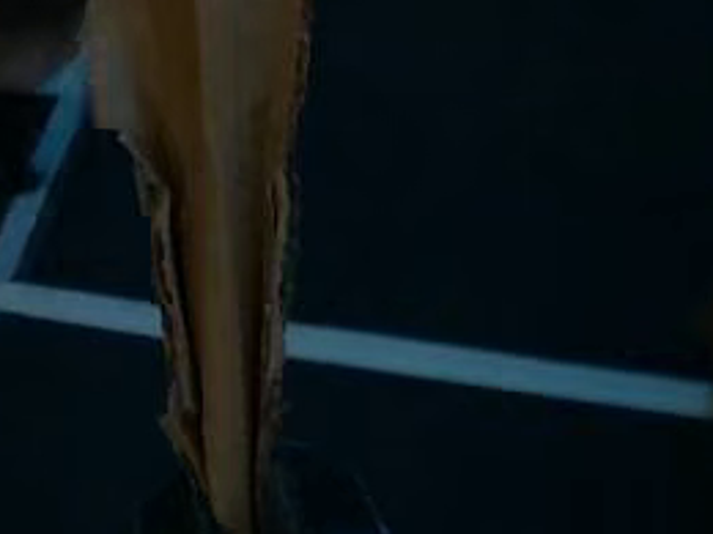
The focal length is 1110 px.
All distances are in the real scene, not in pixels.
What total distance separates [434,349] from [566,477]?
0.149 metres

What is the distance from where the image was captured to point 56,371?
933 millimetres

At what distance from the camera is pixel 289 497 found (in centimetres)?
8.6

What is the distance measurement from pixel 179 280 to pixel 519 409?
34.00 inches

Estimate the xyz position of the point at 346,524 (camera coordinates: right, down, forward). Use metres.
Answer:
(-0.001, 0.019, 0.084)

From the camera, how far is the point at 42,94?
1.175m

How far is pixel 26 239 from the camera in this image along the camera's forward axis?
3.394 ft

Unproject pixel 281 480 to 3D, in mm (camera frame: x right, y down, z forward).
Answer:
(-6, 17, 88)

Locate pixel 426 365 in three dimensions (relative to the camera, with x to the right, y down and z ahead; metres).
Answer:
(0.055, 0.082, 0.952)

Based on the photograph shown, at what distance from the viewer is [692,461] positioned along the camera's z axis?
916 millimetres

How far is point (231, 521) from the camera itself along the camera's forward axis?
0.086 metres

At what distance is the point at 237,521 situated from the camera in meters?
0.086

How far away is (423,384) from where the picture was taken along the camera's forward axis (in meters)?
0.940

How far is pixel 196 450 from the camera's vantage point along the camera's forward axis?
88 mm

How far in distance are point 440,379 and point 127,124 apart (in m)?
0.860
